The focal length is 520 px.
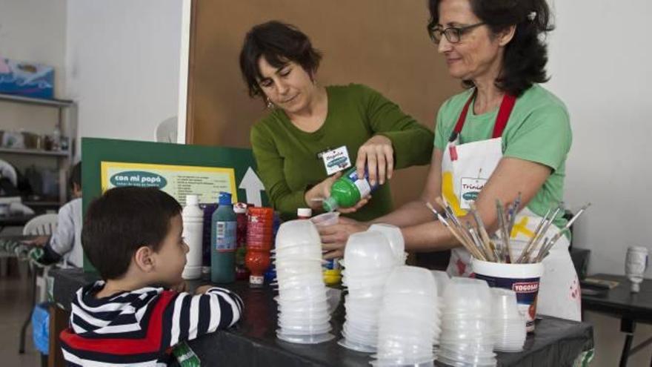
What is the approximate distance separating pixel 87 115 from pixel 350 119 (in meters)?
5.33

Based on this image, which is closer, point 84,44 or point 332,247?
point 332,247

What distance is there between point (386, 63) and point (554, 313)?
168 centimetres

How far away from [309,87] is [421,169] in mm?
1394

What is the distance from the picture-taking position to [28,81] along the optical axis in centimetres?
602

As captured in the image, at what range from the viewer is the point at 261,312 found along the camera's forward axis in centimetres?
97

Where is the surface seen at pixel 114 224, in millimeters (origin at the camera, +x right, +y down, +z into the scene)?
(-419, 81, 1037)

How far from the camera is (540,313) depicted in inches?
45.1

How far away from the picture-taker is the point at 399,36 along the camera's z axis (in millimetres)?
2652

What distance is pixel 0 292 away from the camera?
468 cm

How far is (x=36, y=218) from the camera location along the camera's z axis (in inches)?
165

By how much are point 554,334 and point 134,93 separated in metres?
5.10

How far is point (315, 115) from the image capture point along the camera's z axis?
1581 mm

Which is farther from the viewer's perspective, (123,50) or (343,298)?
(123,50)

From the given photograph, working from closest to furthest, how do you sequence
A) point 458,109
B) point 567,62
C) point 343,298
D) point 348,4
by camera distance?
1. point 343,298
2. point 458,109
3. point 348,4
4. point 567,62

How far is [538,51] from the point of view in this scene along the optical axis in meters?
1.21

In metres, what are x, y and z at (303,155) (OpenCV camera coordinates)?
(-0.07, -0.08, 1.54)

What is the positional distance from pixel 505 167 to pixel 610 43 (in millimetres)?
2121

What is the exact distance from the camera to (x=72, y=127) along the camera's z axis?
20.5 ft

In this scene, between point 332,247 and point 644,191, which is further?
point 644,191

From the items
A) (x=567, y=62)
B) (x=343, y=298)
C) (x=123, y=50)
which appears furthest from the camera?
(x=123, y=50)

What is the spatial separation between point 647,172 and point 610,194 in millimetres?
206

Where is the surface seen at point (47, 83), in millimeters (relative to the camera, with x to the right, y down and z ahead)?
(-3299, -1183, 6188)
